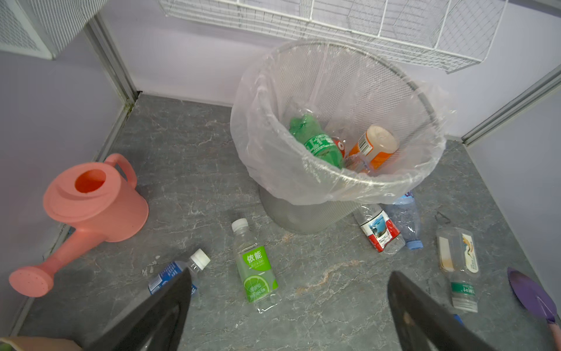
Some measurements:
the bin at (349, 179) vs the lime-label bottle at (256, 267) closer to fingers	the bin
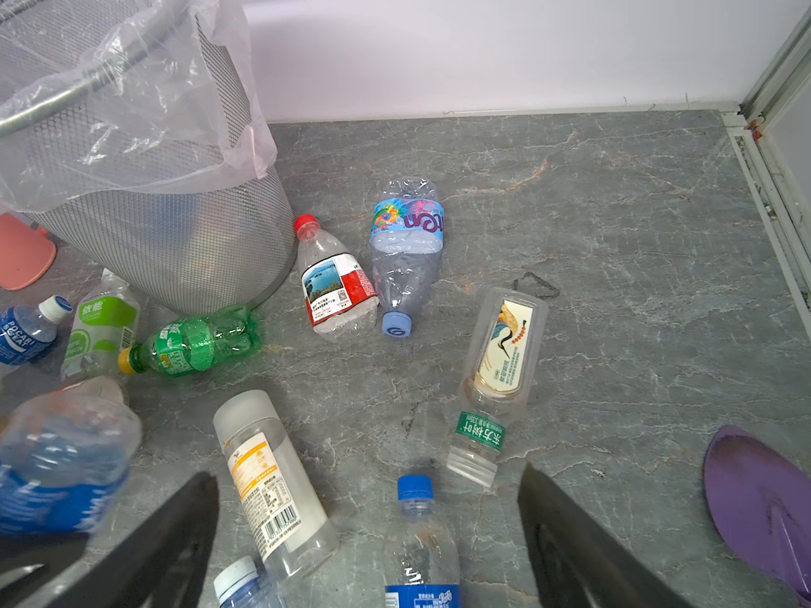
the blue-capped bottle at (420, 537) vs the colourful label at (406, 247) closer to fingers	the blue-capped bottle
